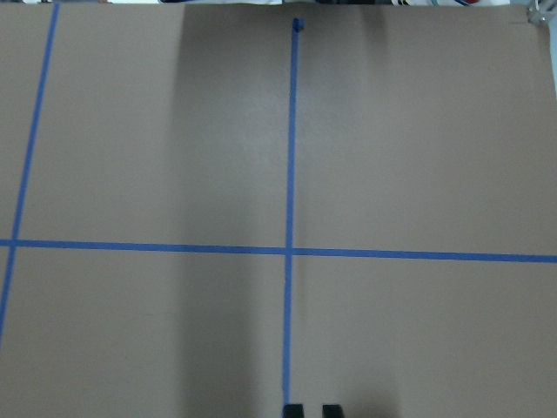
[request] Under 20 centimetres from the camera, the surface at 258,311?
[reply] no
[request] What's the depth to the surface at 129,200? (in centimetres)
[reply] 60.0 centimetres
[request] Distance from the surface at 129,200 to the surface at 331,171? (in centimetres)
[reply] 30.4 centimetres
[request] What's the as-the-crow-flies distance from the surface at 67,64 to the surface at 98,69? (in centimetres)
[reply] 5.4 centimetres
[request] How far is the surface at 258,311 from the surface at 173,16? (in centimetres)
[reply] 49.4 centimetres
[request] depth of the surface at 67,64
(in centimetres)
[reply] 65.2 centimetres
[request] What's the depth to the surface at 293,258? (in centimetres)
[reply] 57.4 centimetres
